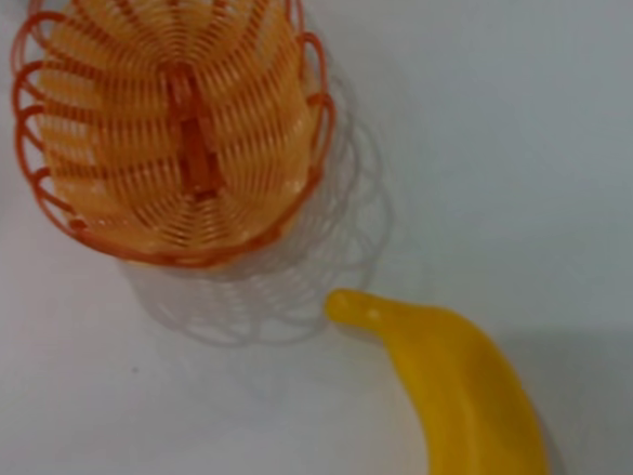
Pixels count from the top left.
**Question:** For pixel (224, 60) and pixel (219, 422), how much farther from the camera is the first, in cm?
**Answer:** My estimate is 7.3 cm.

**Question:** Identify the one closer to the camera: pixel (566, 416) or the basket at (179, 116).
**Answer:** I'd say pixel (566, 416).

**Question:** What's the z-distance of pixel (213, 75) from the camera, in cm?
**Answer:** 31.9 cm from the camera.

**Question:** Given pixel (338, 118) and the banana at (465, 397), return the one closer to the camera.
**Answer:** The banana at (465, 397).

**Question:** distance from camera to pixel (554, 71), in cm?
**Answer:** Maybe 30.3 cm.

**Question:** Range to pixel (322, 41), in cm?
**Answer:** Pixel (322, 41) sits about 32.9 cm away.

